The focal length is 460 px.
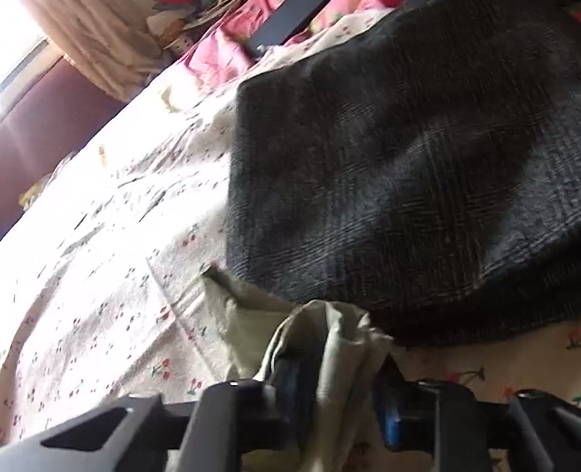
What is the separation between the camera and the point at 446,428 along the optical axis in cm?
7.1

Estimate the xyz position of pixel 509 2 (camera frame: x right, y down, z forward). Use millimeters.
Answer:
(125, -140, 225)

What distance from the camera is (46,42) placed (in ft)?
6.135

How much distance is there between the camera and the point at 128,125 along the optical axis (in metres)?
0.904

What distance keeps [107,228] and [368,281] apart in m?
0.436

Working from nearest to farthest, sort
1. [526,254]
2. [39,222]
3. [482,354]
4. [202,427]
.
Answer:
[202,427], [526,254], [482,354], [39,222]

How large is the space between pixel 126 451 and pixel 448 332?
0.154 meters

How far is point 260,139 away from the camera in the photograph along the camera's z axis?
0.873 feet

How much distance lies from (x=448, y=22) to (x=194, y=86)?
0.564m

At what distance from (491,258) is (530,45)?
0.424ft

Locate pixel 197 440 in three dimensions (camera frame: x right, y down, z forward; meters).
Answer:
(-0.016, 0.034, 0.071)

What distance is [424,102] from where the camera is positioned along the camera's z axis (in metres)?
0.224

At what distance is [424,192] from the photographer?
0.194m

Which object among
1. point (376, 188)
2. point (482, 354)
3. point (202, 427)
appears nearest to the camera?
point (202, 427)

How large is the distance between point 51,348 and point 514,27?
0.456 metres

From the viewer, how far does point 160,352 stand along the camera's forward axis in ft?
0.930

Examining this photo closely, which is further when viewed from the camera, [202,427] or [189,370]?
[189,370]

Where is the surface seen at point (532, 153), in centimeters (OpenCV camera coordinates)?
(10.9, -3.8, 18.7)

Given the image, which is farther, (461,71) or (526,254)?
(461,71)

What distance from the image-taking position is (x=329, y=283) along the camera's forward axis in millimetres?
188

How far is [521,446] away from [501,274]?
105mm

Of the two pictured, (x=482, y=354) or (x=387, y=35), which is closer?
(x=482, y=354)

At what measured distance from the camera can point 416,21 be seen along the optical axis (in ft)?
0.801
